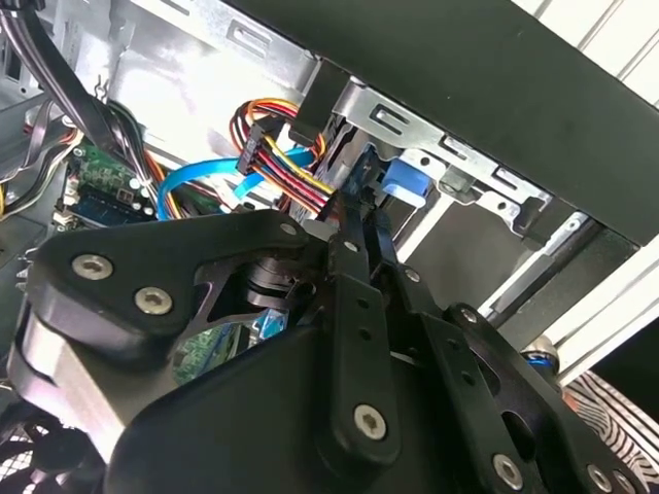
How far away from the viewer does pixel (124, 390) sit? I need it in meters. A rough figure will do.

About 0.07 meters.

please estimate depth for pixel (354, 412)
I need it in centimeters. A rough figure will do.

About 6 centimeters.

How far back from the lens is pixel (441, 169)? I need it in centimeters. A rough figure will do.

About 15 centimeters.

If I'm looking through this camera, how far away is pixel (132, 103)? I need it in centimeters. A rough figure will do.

About 29 centimeters.

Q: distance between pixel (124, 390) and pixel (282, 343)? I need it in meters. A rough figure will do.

About 0.03 meters.

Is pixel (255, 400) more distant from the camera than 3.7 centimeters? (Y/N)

Y.

